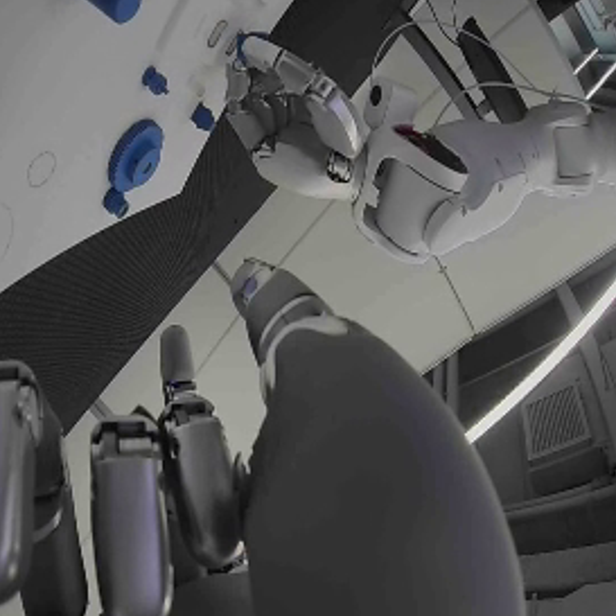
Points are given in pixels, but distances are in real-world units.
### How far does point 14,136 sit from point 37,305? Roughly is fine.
approximately 7 in

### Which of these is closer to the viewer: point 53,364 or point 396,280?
point 53,364

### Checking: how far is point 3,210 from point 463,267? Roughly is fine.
approximately 66 in

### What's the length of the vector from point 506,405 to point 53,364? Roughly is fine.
approximately 81 in

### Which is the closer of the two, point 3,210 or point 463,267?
point 3,210

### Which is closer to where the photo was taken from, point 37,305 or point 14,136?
point 14,136

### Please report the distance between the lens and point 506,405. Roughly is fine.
approximately 63 in

